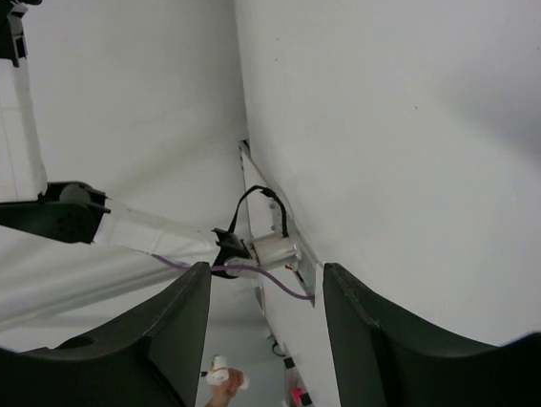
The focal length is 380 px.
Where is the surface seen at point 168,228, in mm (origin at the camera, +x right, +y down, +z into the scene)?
(-162, 40, 597)

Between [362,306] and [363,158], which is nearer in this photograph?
[362,306]

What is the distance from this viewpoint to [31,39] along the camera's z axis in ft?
2.21

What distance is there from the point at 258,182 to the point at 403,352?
2.563ft

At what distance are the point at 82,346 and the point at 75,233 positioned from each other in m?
0.51

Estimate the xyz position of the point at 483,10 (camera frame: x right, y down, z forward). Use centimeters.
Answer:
(12.5, -11.3, 22.1)

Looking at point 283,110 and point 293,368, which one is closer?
point 283,110

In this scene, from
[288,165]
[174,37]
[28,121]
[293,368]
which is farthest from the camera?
[293,368]

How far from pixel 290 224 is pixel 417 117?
0.42 m

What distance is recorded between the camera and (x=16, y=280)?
93.9 centimetres

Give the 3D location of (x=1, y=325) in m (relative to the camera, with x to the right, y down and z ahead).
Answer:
(-0.722, 0.327, 0.991)

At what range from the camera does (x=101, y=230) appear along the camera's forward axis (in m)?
0.55

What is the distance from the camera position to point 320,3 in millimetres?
397

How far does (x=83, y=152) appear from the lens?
822 millimetres

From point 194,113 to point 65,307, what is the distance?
658mm

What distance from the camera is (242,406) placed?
157.5 cm

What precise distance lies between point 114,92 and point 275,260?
18.64 inches

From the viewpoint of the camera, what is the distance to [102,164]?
853 mm

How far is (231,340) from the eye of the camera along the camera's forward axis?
1356 mm

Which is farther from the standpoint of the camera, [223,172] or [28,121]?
[223,172]

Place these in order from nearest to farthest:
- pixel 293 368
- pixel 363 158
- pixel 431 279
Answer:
pixel 431 279 → pixel 363 158 → pixel 293 368

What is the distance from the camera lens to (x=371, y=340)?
7.9 centimetres

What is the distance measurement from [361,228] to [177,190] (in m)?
0.62
